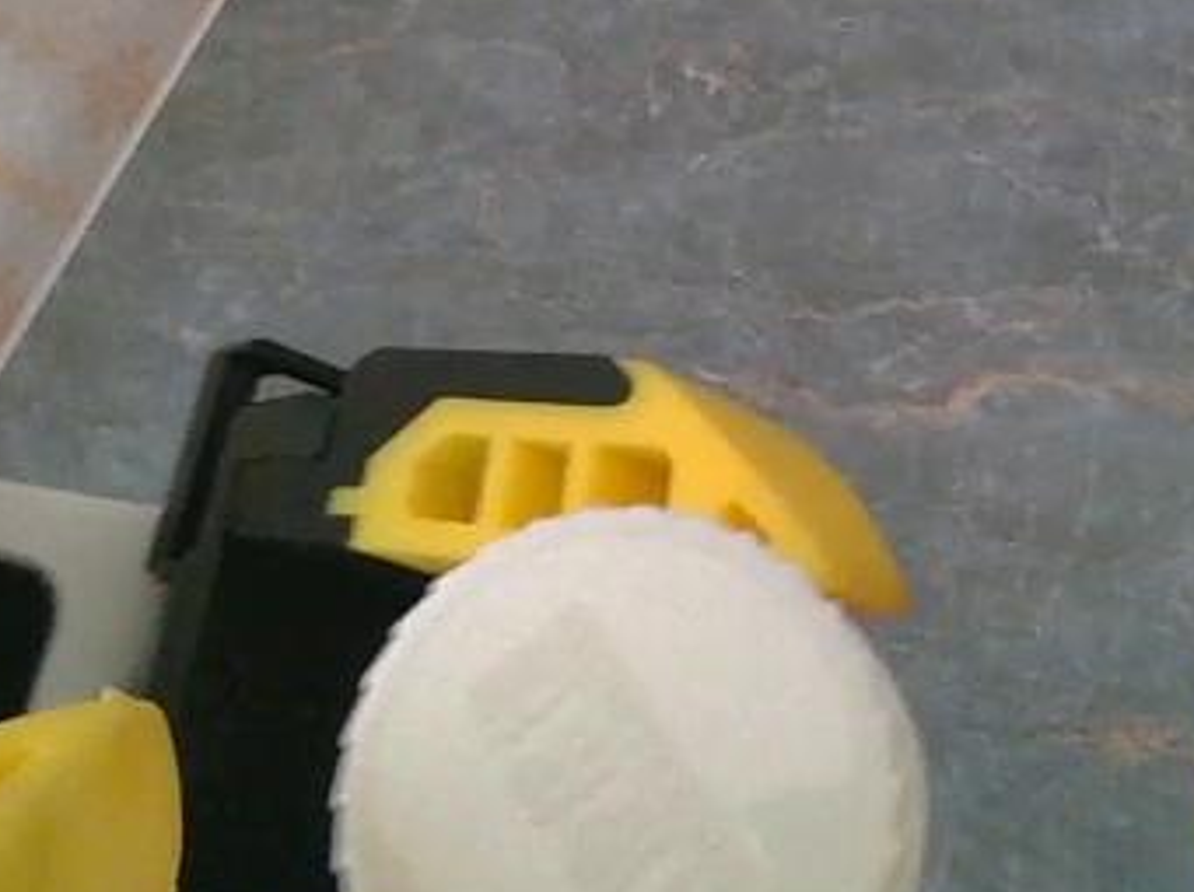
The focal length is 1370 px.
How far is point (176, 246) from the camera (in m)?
0.648
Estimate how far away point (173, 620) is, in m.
0.175
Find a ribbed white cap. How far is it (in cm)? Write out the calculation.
Location: (628, 802)
Edges: (334, 804), (922, 804)
Size in the image = 922 − 334 = 588 px
Physical size ≈ 4.2 cm
Depth = focal length × physical size / size in the image = 1370 × 4.2 / 588 = 9.8 cm
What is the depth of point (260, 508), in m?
0.173
